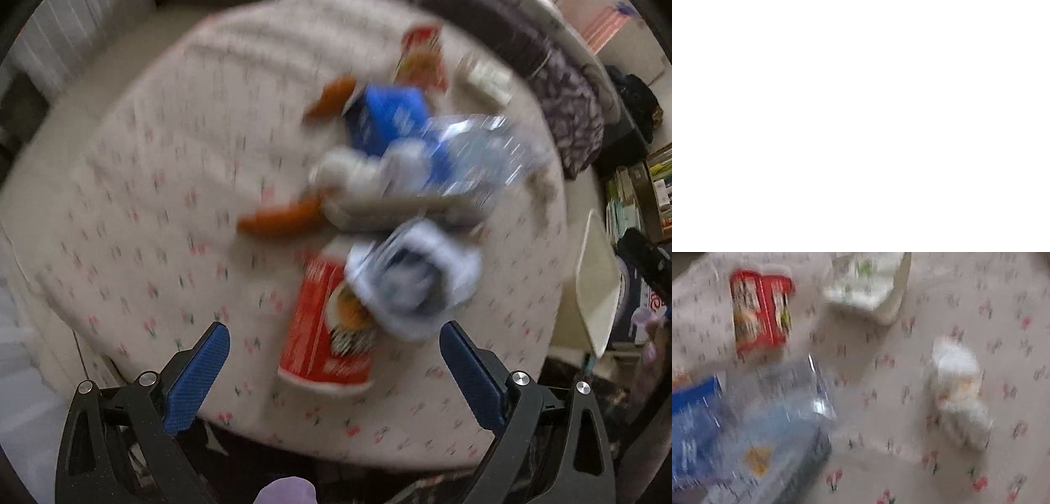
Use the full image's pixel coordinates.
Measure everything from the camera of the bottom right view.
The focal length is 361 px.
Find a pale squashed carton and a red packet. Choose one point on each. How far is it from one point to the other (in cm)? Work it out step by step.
Pale squashed carton: at (871, 276), depth: about 32.1 cm
Red packet: at (760, 311), depth: about 33.4 cm
Difference in the image plane: about 11.1 cm
Depth difference = 33.4 - 32.1 = 1.3 cm
Distance = sqrt(difference in the image plane^2 + depth difference^2) = sqrt(11.1^2 + 1.3^2) = 11.2 cm
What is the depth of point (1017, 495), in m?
0.22
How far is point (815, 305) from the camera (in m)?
0.37
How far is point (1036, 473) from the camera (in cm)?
21.8
